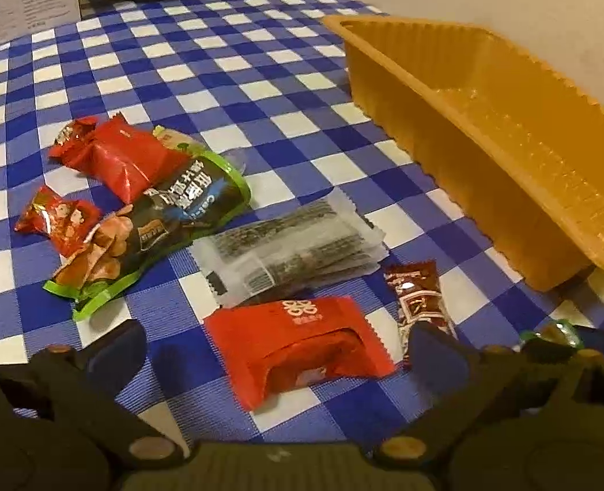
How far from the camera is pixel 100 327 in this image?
0.176m

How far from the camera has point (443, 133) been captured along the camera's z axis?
243 millimetres

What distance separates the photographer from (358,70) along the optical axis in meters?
0.301

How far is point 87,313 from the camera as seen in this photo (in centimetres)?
16.5

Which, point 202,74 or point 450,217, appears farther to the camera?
point 202,74

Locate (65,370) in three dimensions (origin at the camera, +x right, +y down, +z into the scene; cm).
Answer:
(-5.0, 2.7, 7.9)

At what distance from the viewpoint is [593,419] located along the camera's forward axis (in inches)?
2.36

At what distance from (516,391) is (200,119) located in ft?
0.897

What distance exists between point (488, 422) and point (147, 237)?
16.5 centimetres

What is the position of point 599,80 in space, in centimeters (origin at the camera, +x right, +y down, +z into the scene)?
(31.2, -16.4, 34.4)

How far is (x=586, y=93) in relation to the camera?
305 mm

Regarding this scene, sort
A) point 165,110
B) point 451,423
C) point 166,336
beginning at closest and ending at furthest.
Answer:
1. point 451,423
2. point 166,336
3. point 165,110

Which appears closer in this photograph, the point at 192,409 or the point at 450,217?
the point at 192,409

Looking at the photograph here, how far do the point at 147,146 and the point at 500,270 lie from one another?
0.707 ft

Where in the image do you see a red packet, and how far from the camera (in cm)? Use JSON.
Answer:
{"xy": [295, 346], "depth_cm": 15.9}

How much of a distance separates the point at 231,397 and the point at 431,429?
0.113 metres

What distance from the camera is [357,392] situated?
17.4 cm

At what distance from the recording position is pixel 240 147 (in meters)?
0.275
